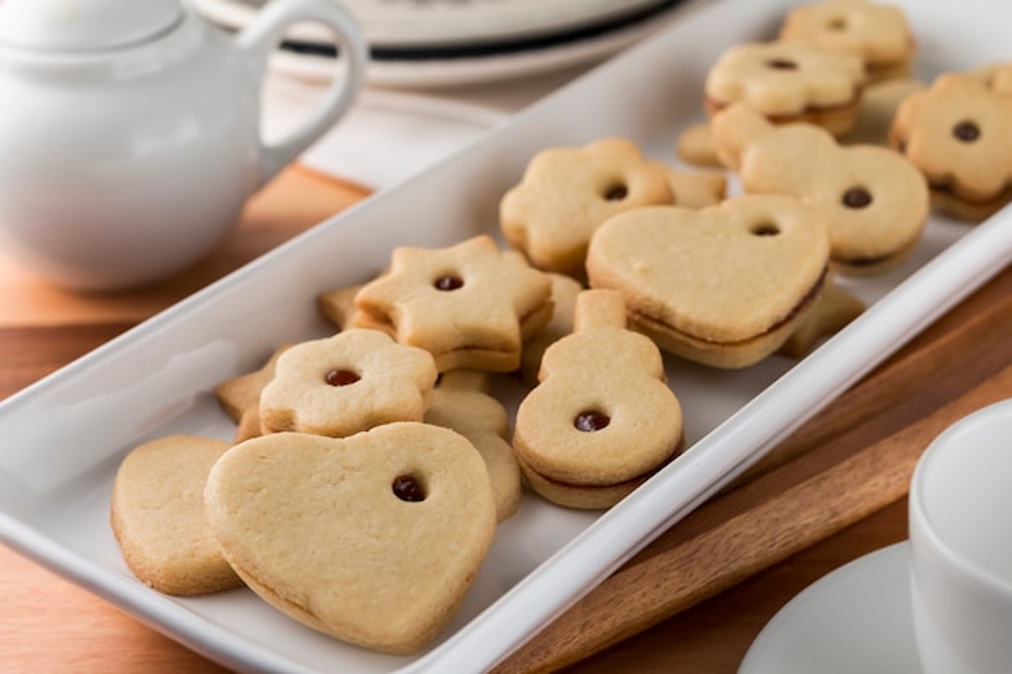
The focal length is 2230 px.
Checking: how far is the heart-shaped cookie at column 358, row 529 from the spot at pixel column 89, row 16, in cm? 18.2 cm
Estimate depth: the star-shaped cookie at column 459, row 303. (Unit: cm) 52.8 cm
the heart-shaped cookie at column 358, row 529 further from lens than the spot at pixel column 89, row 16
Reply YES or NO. NO
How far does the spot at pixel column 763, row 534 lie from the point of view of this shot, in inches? 19.3 in
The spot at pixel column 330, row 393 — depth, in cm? 49.2 cm
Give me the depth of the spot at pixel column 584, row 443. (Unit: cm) 48.4 cm
